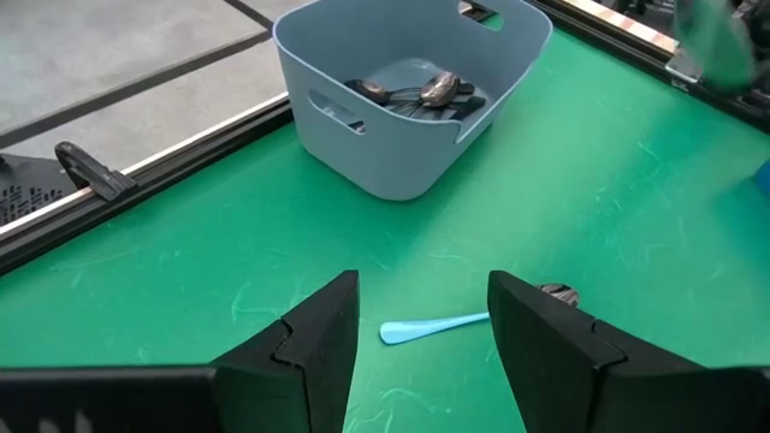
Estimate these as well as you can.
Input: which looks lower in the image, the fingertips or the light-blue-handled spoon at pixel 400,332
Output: the light-blue-handled spoon at pixel 400,332
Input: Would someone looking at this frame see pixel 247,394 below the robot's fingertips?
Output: yes
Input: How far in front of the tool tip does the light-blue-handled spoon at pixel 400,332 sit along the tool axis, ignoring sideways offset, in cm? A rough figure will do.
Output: roughly 16cm
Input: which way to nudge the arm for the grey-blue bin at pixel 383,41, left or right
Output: left
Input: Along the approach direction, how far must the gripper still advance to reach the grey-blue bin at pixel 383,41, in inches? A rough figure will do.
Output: roughly 16in
